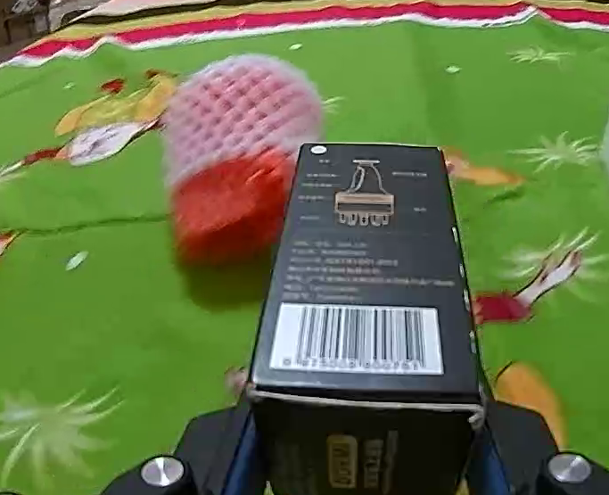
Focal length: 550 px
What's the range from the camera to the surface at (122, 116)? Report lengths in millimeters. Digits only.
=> 390
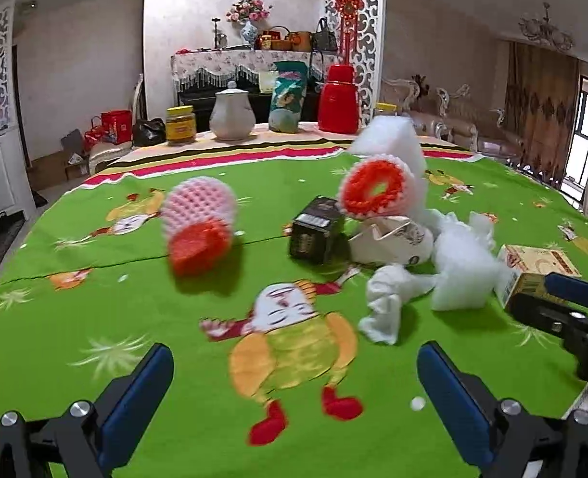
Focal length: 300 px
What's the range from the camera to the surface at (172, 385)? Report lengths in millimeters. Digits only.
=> 171
